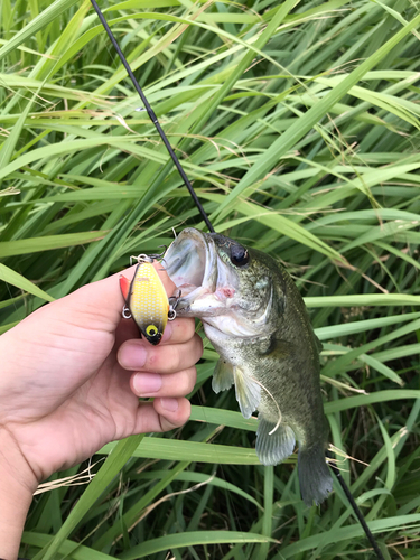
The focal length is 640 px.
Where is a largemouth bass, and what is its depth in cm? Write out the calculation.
Location: (259, 346)
Endpoints: (192, 227), (328, 492)
Size in pixels = √((328 - 192)² + (492 - 227)²) = 298 px
True size ≈ 18.7 cm
Distance = focal length × true size / size in pixels = 640 × 18.7 / 298 = 40.2 cm
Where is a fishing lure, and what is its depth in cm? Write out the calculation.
Location: (147, 299)
Endpoints: (138, 257), (156, 344)
Size in pixels = √((156 - 138)² + (344 - 257)²) = 89 px
True size ≈ 4.8 cm
Distance = focal length × true size / size in pixels = 640 × 4.8 / 89 = 34.5 cm
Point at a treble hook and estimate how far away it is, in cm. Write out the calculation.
Location: (149, 257)
Endpoints: (130, 261), (167, 250)
Size in pixels = √((167 - 130)² + (261 - 250)²) = 39 px
True size ≈ 2.2 cm
Distance = focal length × true size / size in pixels = 640 × 2.2 / 39 = 36.1 cm
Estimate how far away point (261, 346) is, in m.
0.402
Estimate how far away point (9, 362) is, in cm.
38.0
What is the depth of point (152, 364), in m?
0.396
